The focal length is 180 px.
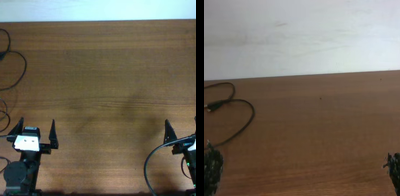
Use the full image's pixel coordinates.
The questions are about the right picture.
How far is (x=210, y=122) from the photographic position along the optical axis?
1.350 ft

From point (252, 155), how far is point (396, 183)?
0.28 metres

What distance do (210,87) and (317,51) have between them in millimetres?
365

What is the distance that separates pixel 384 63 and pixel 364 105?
0.26 m

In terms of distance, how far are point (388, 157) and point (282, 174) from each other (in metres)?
0.18

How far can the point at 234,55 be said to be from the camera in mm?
596

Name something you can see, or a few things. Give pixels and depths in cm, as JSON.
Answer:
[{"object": "white wall", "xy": [309, 32], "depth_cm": 56.2}]

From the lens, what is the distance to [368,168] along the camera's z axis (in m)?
0.28

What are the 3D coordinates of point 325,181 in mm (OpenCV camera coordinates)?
(36, 127, 266)

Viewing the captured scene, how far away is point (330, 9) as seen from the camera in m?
0.53

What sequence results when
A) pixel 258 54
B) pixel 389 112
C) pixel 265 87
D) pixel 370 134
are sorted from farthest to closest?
pixel 258 54 > pixel 265 87 > pixel 389 112 > pixel 370 134

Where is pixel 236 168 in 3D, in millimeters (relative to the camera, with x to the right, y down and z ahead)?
(-108, 117, 297)

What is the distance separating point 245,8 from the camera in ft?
1.73

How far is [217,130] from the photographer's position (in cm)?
38.7

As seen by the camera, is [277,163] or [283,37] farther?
[283,37]

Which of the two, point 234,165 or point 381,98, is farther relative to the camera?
point 381,98

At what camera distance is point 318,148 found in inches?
12.81

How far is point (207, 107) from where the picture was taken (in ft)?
1.55
